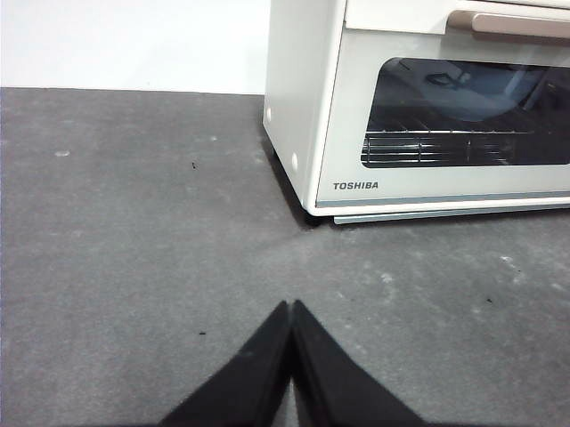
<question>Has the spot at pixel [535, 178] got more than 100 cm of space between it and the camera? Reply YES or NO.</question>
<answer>NO</answer>
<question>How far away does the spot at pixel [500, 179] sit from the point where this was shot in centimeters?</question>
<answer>38.7 cm</answer>
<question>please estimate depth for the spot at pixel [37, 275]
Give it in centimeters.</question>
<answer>29.8 cm</answer>
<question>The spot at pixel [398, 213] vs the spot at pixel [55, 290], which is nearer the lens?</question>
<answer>The spot at pixel [55, 290]</answer>
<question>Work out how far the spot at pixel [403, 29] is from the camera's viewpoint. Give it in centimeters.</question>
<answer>27.9 cm</answer>
